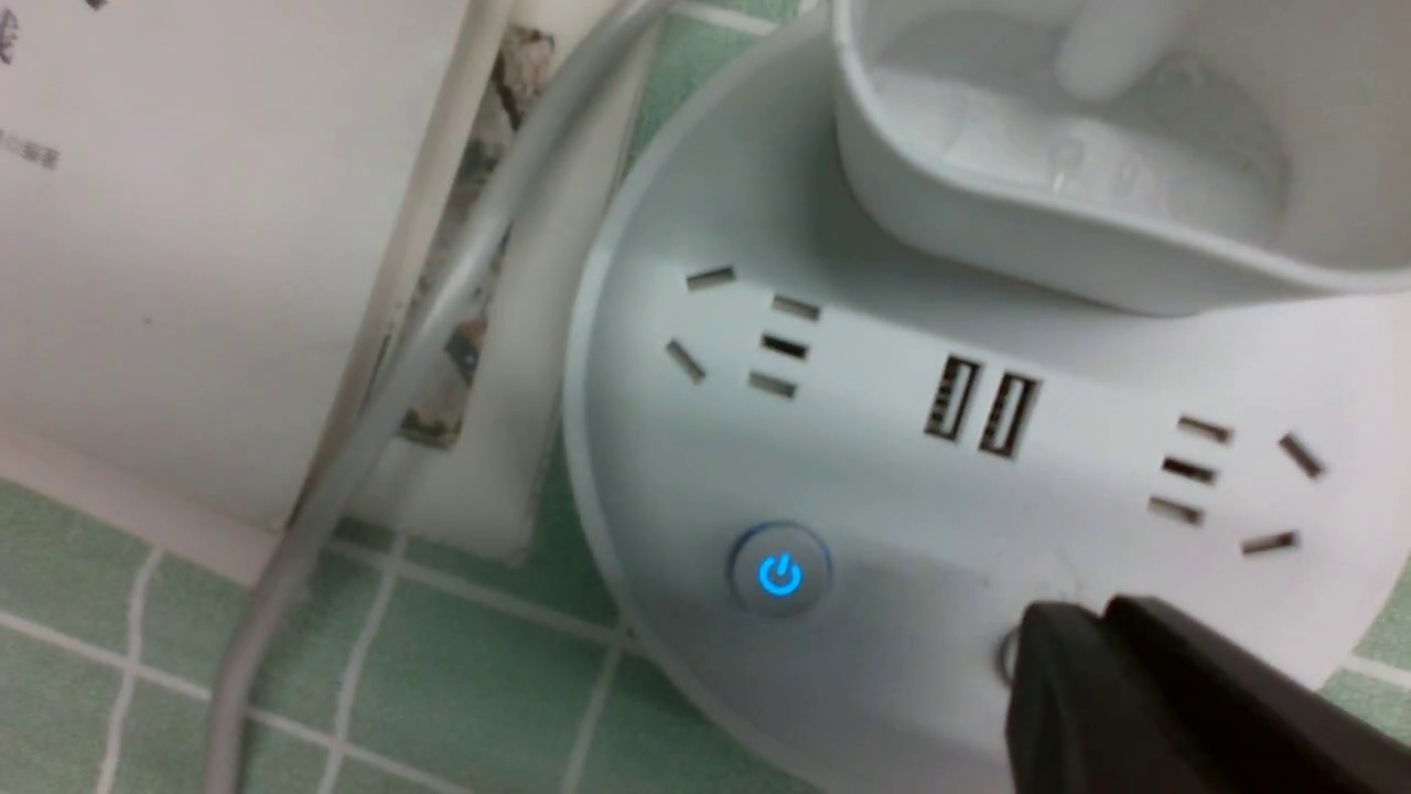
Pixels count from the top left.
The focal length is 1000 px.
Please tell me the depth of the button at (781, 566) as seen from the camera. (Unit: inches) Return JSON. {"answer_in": 6.2}
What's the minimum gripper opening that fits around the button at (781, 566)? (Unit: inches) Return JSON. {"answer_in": 0.6}
